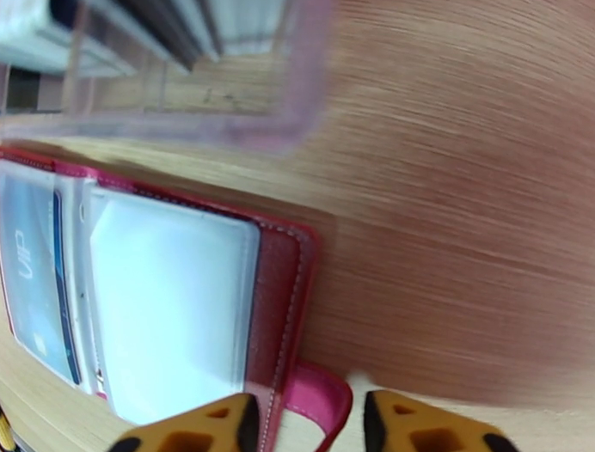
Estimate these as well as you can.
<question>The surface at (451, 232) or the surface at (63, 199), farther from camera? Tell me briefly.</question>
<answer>The surface at (63, 199) is the more distant one.</answer>
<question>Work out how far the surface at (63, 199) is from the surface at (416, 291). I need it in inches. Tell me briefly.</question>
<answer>Close to 4.5 inches.</answer>
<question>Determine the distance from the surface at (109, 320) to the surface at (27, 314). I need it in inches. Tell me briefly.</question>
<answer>My estimate is 2.4 inches.</answer>
